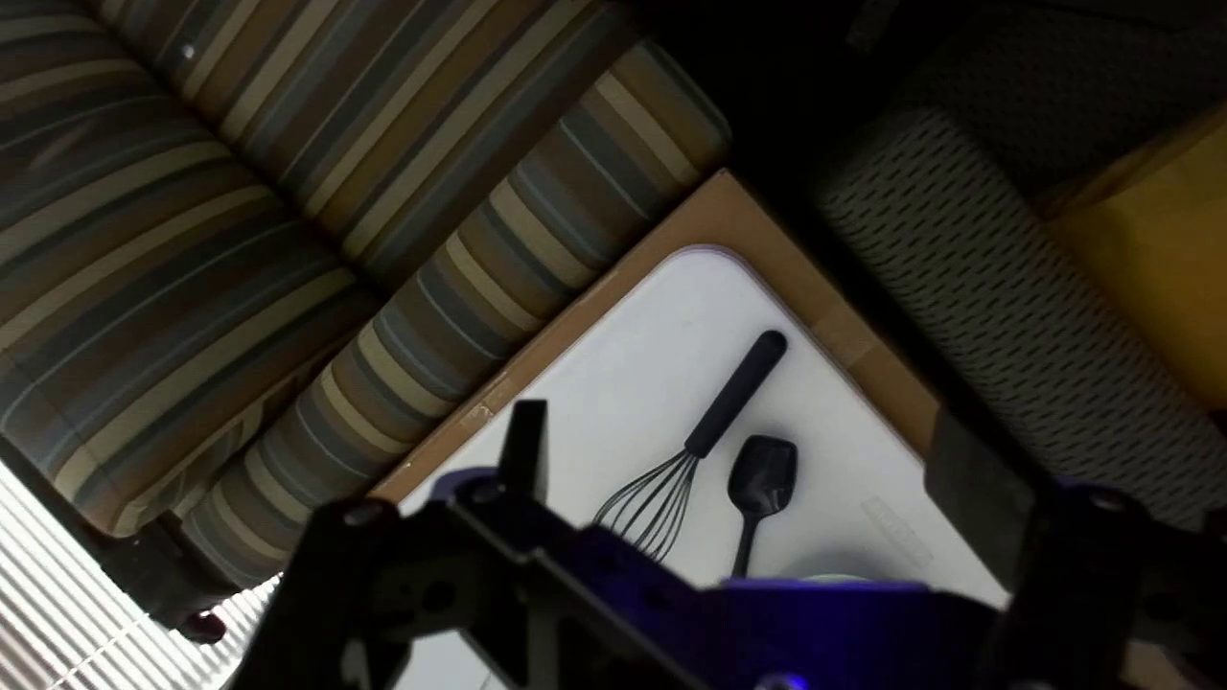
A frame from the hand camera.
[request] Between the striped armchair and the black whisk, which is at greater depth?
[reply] the striped armchair
